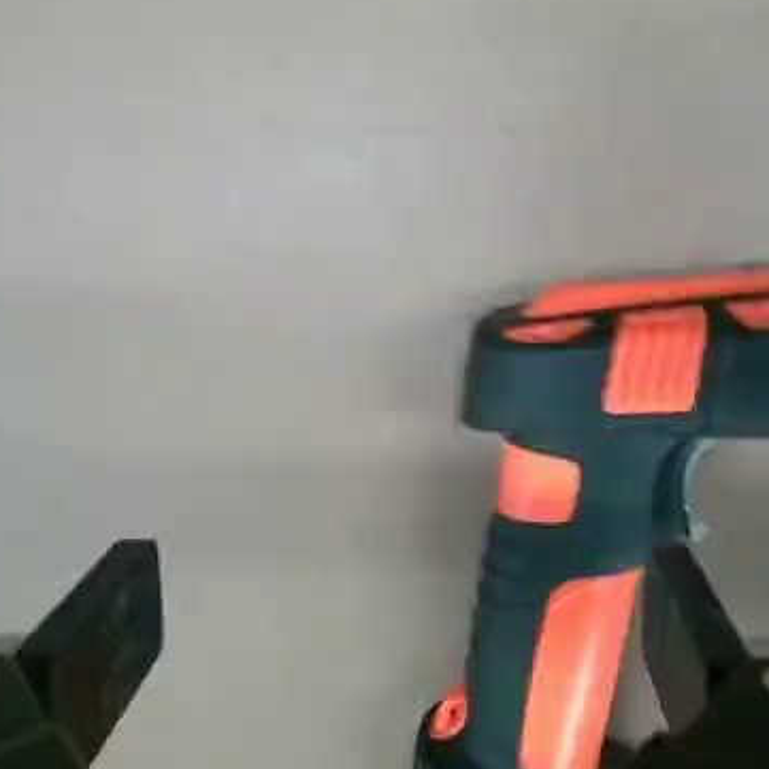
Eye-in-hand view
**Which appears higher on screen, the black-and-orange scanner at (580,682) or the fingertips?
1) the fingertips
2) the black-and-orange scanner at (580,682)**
1

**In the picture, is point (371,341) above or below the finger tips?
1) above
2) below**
1

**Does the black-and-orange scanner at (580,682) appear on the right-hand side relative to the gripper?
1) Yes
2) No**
1

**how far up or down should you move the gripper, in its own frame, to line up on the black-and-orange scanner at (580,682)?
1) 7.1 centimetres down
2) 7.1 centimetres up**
1

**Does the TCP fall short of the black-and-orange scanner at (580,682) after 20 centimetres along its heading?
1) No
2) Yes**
1

